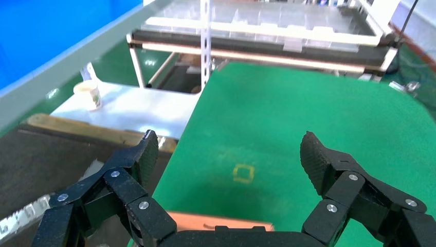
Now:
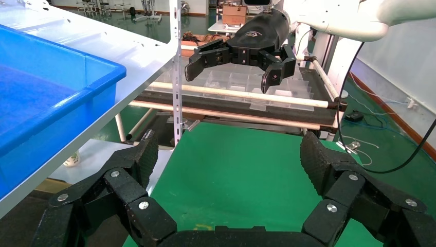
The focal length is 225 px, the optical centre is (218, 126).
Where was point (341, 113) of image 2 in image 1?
[393, 52]
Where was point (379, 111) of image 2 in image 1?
[418, 63]
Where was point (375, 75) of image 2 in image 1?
[419, 20]
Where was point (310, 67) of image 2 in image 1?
[351, 4]
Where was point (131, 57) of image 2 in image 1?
out of view
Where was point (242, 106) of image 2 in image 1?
[275, 46]
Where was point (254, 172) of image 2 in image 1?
[296, 113]
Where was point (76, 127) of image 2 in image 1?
[99, 20]
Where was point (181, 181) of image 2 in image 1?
[215, 121]
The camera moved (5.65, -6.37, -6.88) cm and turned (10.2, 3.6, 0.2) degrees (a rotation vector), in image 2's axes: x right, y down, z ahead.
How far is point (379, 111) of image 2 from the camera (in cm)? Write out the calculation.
In image 1: (418, 63)
Lens distortion: small
With the camera's turn undone = (418, 63) rotated by (-10.2, -3.6, -0.2) degrees = (388, 106)
Disparity in x = 388 − 379 = 9 px, too small to triangulate
Estimated depth ≈ 258.6 cm
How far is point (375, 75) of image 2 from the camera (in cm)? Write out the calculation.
In image 1: (419, 20)
Lens distortion: small
With the camera's turn undone = (419, 20) rotated by (-10.2, -3.6, -0.2) degrees = (384, 69)
Disparity in x = 384 − 375 = 9 px, too small to triangulate
Estimated depth ≈ 286.1 cm
